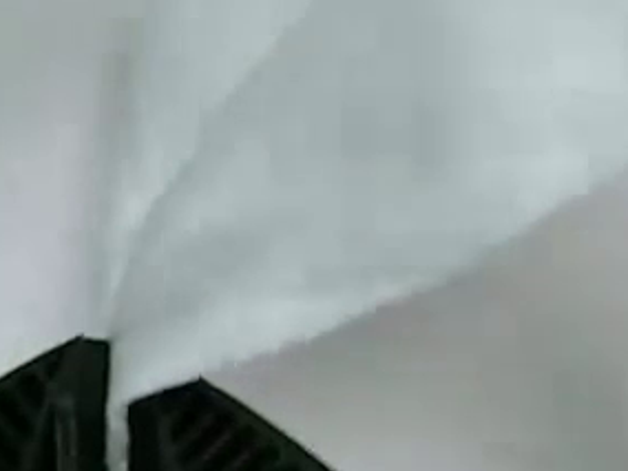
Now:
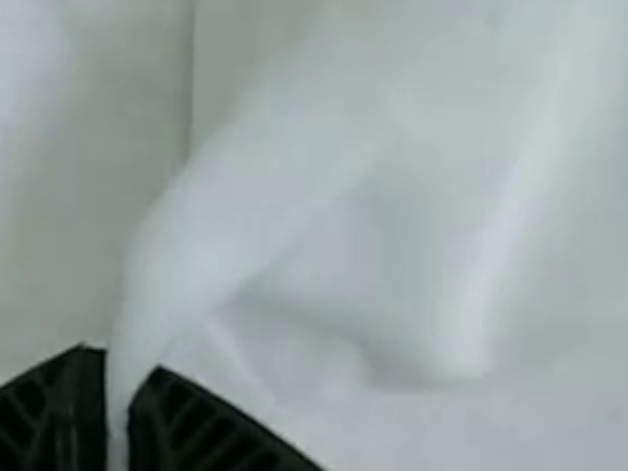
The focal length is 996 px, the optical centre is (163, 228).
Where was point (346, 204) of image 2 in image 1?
out of view
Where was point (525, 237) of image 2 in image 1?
out of view
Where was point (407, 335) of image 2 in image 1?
out of view
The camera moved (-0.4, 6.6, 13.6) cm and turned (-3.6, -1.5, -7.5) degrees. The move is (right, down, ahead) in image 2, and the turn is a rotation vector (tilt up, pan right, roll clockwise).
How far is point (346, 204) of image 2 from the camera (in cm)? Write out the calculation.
Same point in image 1: out of view, so can't triangulate
Depth ≈ 13.1 cm
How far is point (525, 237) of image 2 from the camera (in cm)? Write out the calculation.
Same point in image 1: out of view, so can't triangulate
Depth ≈ 13.1 cm
